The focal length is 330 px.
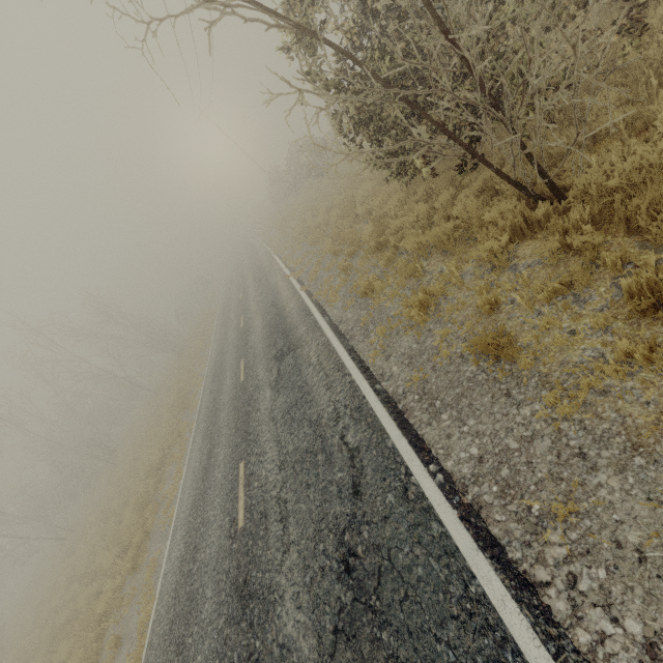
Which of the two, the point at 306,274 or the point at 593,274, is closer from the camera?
the point at 593,274

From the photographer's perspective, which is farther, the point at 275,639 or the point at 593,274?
the point at 275,639

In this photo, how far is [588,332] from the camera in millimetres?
3592

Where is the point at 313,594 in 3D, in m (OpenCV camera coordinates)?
(-0.23, 3.34, 4.22)

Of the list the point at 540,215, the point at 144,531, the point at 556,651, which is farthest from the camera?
the point at 144,531

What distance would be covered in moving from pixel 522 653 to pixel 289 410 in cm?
568

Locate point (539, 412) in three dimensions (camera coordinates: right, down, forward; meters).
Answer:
(2.24, 0.88, 3.57)

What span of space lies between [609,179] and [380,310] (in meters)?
4.30

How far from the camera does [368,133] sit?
7.20 m

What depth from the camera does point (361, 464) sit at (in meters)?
4.93

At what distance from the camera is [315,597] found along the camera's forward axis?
4.17m

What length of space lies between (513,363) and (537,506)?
5.42 ft

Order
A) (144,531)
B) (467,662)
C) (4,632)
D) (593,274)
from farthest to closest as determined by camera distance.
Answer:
(4,632) → (144,531) → (593,274) → (467,662)

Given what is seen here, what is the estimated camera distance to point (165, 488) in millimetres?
12766

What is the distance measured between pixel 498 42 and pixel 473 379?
5.62 metres

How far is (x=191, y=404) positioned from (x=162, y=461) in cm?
312

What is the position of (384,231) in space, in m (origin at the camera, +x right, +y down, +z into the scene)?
(1.46, -2.74, 9.09)

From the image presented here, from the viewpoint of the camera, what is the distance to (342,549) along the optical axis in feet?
14.1

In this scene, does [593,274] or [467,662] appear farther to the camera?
[593,274]

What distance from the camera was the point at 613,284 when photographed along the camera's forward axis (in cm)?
373

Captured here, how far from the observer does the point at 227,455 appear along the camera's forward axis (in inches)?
353

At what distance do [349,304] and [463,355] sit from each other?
4.34 m

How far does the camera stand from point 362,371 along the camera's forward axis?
6.43 metres
